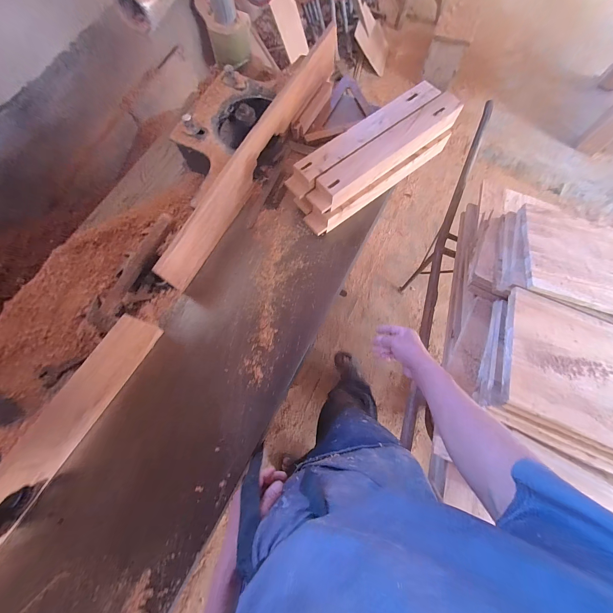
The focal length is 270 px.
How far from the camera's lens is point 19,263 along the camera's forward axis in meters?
1.115

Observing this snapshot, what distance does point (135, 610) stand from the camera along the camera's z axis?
1.619 ft

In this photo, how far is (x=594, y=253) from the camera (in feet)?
2.416

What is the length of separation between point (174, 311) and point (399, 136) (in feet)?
2.258

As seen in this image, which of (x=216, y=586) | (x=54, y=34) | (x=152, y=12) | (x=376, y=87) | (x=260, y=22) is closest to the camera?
(x=216, y=586)

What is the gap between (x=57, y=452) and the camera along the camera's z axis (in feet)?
1.779

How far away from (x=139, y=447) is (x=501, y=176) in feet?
7.455

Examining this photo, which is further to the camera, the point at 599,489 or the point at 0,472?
the point at 599,489

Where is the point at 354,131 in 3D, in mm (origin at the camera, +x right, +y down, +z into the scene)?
(117, -427, 659)

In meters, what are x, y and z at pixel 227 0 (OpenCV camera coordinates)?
(-0.204, -0.787, 0.694)

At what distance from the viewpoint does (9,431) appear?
1.565ft

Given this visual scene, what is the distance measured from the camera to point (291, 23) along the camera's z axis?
148.2 cm

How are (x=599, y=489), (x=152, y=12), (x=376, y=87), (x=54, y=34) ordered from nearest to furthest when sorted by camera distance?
(x=152, y=12)
(x=599, y=489)
(x=54, y=34)
(x=376, y=87)

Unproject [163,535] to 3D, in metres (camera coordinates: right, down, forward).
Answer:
(-0.280, 0.449, 0.531)

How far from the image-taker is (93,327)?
2.100 feet

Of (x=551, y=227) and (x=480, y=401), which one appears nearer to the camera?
(x=480, y=401)

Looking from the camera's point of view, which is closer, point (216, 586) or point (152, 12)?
point (216, 586)

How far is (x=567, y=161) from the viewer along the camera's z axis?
1.622 metres

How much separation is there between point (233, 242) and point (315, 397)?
94.5 centimetres

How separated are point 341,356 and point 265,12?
2.172 metres

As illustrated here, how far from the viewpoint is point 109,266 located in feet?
2.245

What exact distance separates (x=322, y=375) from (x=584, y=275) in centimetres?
104.1

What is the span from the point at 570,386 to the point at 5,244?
1.908 m
